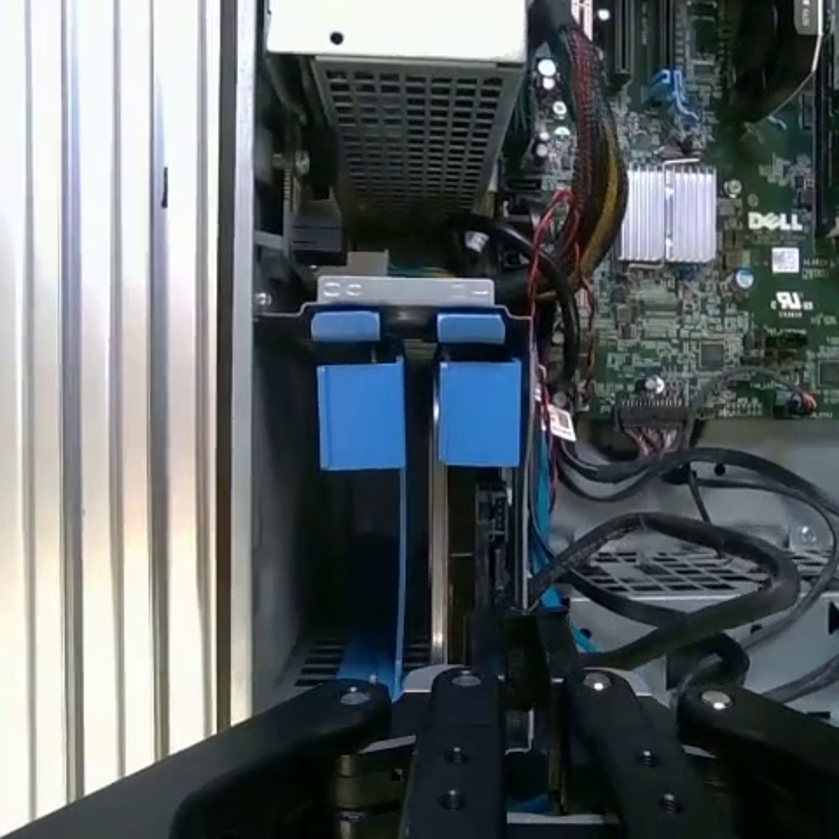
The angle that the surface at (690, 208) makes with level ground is 5°.
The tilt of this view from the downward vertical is 1°.
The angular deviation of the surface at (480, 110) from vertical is 2°.
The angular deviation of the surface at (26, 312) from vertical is 90°.
